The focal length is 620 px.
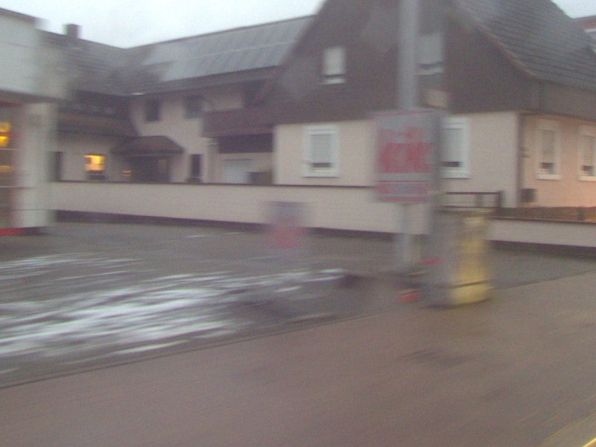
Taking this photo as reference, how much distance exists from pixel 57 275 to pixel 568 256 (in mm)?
10101

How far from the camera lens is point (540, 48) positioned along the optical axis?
1818 centimetres

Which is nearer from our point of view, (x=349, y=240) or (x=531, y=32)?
(x=349, y=240)

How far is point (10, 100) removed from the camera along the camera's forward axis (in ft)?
44.3

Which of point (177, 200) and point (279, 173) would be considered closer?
point (177, 200)

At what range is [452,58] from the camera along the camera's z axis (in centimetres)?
1792

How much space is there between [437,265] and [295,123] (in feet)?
46.3

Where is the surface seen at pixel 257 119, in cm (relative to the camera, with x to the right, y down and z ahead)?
(-169, -413, 2528)

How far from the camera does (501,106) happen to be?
685 inches

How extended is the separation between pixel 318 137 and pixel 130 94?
1295cm

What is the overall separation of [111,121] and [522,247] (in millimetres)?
21561

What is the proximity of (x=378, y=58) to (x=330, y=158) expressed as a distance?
11.1 feet

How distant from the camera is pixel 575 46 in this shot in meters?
20.7

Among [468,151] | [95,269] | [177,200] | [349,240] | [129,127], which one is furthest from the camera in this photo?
[129,127]

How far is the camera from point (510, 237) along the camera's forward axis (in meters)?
14.1

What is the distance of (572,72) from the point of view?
18.2 metres

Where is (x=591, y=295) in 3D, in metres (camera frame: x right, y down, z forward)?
(3.81, 0.88, 8.88)

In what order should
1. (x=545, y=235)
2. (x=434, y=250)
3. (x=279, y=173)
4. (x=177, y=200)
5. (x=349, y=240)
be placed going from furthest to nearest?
1. (x=279, y=173)
2. (x=177, y=200)
3. (x=349, y=240)
4. (x=545, y=235)
5. (x=434, y=250)

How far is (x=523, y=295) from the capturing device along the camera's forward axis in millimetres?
8383

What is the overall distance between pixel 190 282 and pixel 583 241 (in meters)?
8.73

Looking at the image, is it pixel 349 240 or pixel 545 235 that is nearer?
pixel 545 235

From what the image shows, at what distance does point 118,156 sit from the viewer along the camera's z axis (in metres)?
30.3

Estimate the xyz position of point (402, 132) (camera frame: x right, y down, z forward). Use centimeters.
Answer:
(141, -122, 879)
